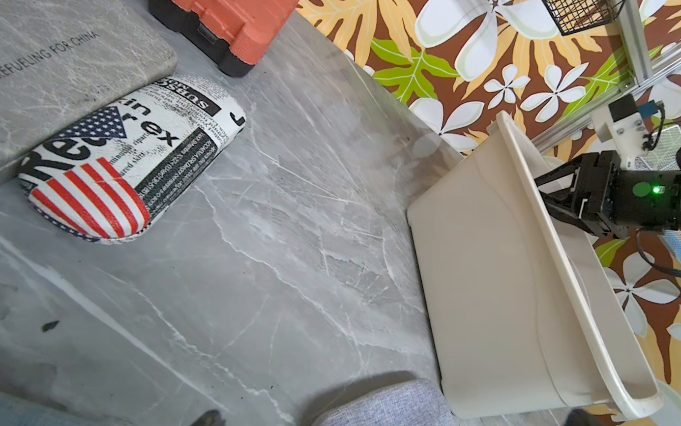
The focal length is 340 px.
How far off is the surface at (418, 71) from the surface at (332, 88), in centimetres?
24.5 centimetres
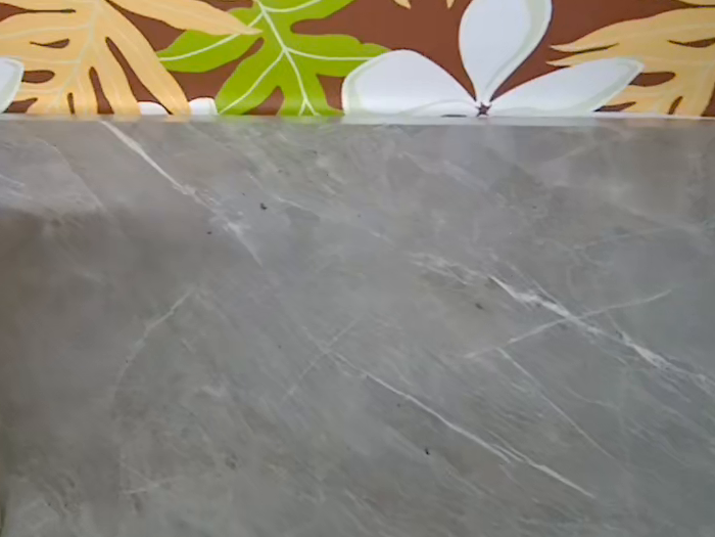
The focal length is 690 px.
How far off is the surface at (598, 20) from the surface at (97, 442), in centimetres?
45.3 centimetres
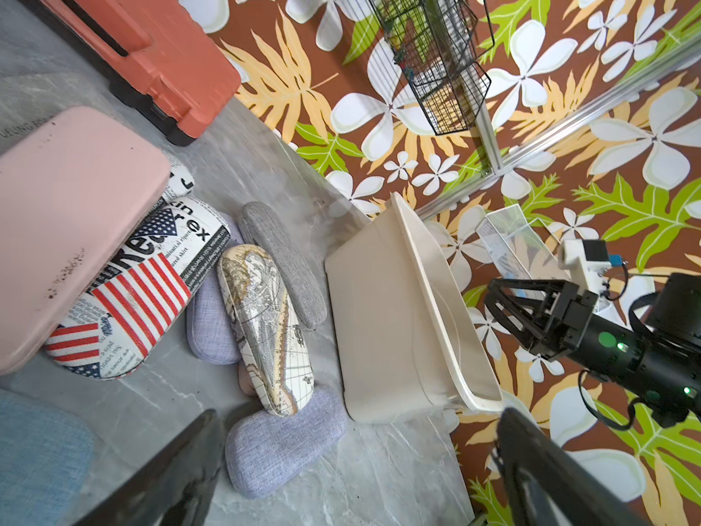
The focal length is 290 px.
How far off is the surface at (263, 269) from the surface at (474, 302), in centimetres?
66.9 centimetres
